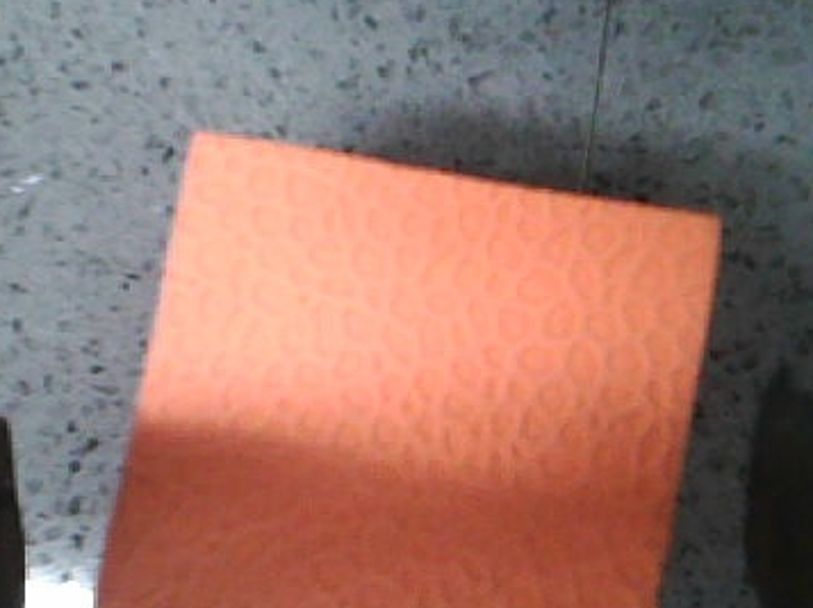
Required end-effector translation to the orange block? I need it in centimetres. Right by 0.0 cm, down by 0.5 cm, forward by 0.1 cm
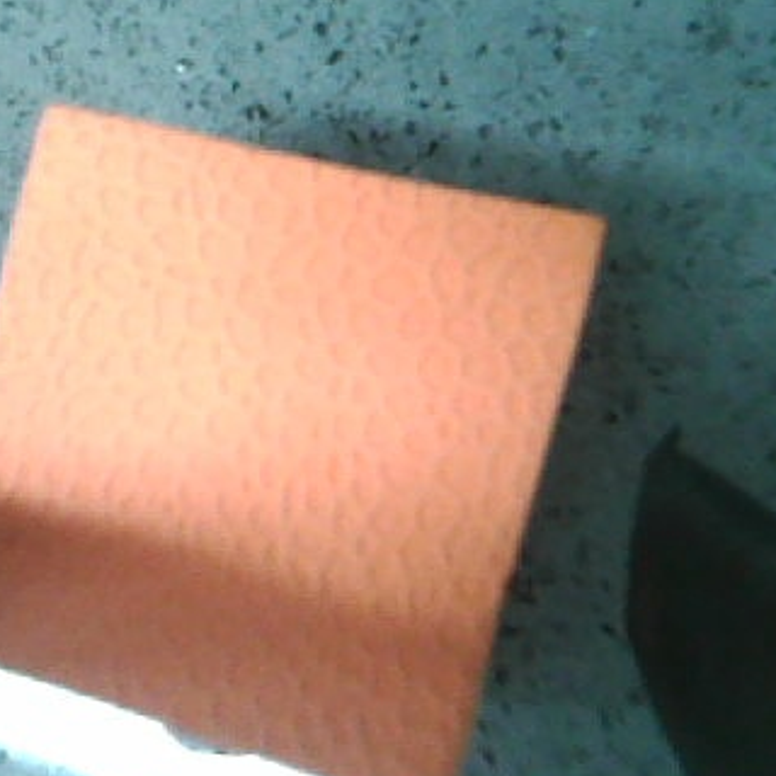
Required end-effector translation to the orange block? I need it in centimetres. Right by 0.2 cm, up by 1.4 cm, forward by 0.8 cm
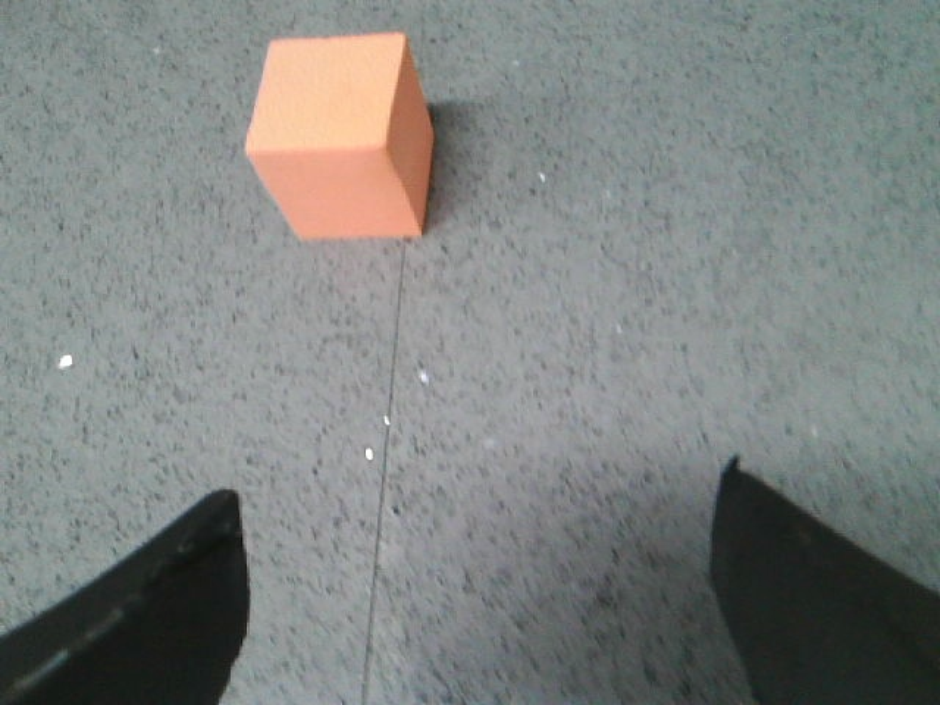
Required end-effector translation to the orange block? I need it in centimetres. Left by 5.3 cm, up by 4.4 cm, forward by 19.6 cm
